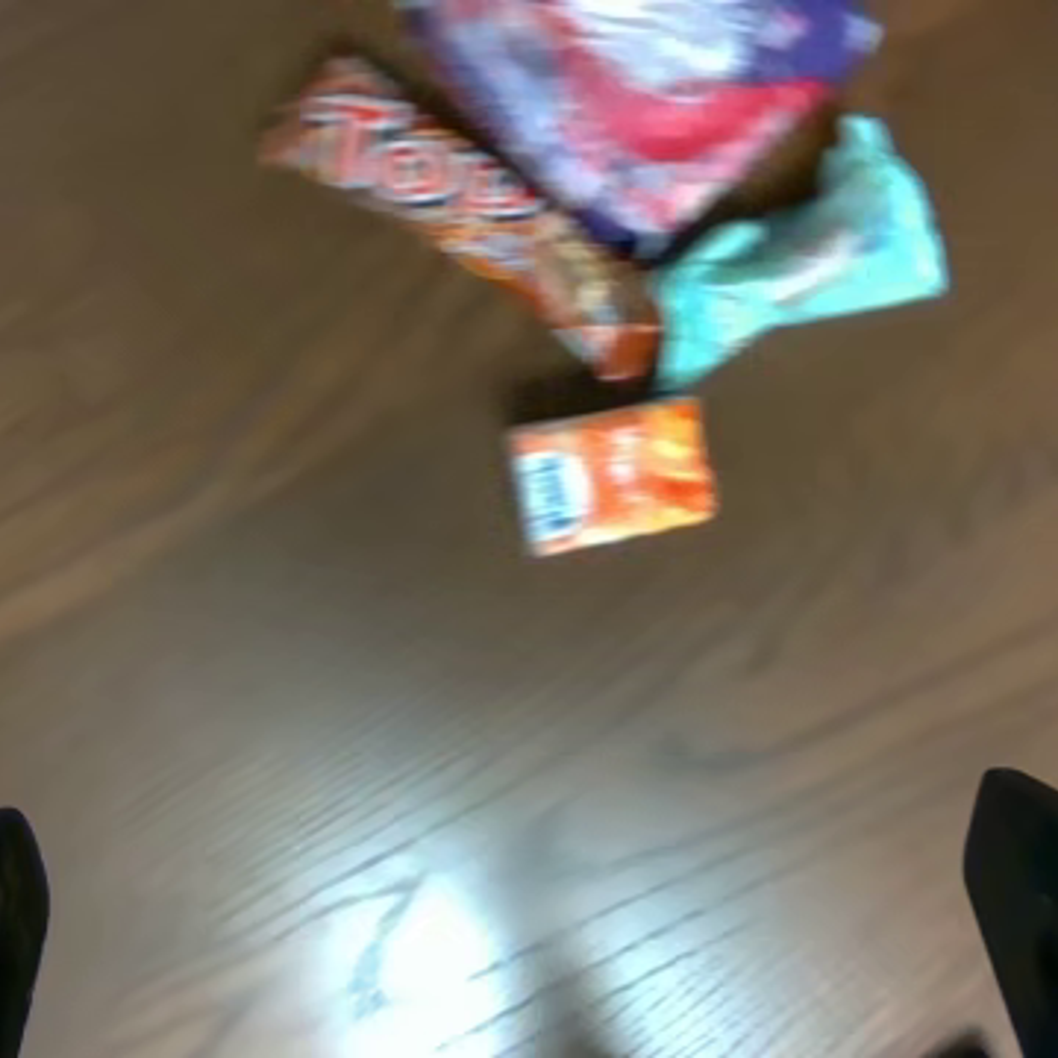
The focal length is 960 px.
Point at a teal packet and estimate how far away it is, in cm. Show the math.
Position in the image: (836, 260)
Edges: (656, 291), (924, 194)
Size in the image = √((924 − 656)² + (291 − 194)²) = 285 px
Physical size ≈ 11.6 cm
Depth = focal length × physical size / size in the image = 960 × 11.6 / 285 = 39.1 cm
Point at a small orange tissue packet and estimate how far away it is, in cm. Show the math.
Position in the image: (615, 483)
Edges: (517, 494), (704, 457)
Size in the image = √((704 − 517)² + (494 − 457)²) = 191 px
Physical size ≈ 7.7 cm
Depth = focal length × physical size / size in the image = 960 × 7.7 / 191 = 38.7 cm
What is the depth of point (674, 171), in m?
0.345
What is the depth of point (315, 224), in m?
0.392
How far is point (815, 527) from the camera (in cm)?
41.2
